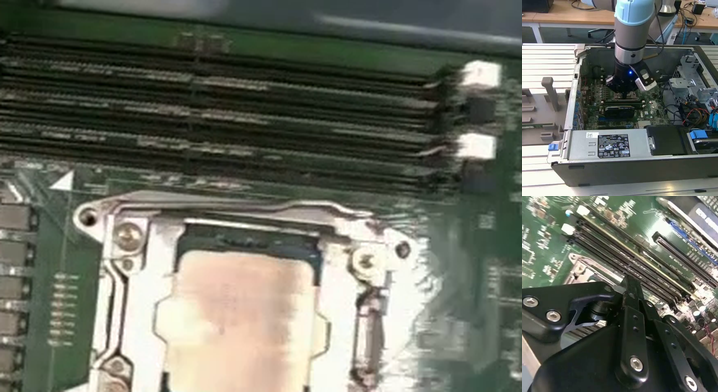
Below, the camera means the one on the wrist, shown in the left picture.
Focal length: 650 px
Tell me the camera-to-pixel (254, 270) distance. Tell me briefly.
Estimated at 7.4 inches.
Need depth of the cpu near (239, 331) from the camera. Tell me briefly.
That's 7.2 inches.
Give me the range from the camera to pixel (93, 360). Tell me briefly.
It's about 7.0 inches away.
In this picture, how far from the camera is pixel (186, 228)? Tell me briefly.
7.5 inches or so.
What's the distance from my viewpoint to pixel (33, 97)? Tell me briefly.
Its depth is about 7.5 inches.
